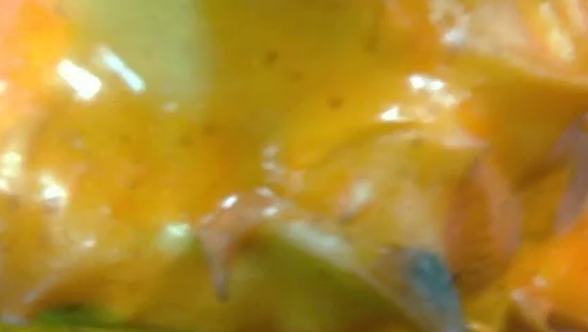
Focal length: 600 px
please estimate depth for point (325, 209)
That's 2.2 in.
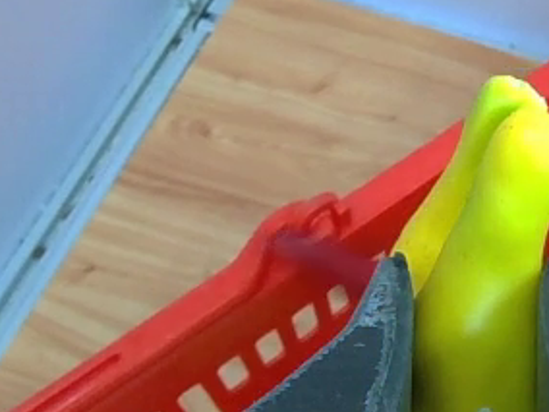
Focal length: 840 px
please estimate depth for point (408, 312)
That's 4.9 in.
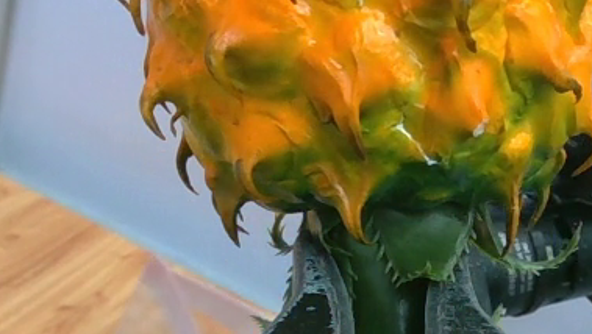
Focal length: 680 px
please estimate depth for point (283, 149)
That's 4.2 in.
